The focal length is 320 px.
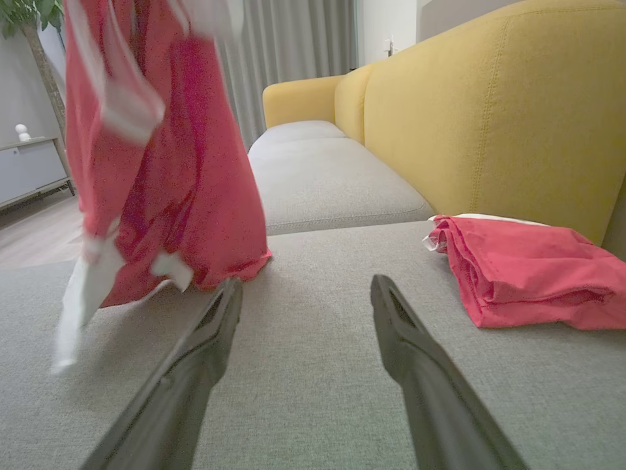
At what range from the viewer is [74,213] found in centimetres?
218.1

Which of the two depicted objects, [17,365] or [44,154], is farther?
[44,154]

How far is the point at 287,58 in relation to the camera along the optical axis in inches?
132.41

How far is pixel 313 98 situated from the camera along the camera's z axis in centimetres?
267.3

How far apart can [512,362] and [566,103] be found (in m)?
0.507

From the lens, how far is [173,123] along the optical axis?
0.252 metres

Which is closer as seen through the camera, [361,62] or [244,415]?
[244,415]

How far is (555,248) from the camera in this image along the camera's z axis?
0.294 meters

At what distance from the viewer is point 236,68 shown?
3.373m

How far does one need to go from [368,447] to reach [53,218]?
2654 mm

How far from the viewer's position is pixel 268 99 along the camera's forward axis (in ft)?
8.951

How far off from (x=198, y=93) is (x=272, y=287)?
7.29 inches

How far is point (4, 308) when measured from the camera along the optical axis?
0.341 metres

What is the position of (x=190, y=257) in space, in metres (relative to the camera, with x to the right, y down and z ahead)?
(-0.119, 0.022, 0.306)

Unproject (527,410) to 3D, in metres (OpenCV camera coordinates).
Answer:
(0.133, 0.109, 0.192)

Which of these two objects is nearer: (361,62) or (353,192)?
(353,192)

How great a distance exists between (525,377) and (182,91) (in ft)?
1.052

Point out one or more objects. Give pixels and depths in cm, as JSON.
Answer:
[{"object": "hanging garment", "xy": [158, 164], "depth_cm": 25.2}]
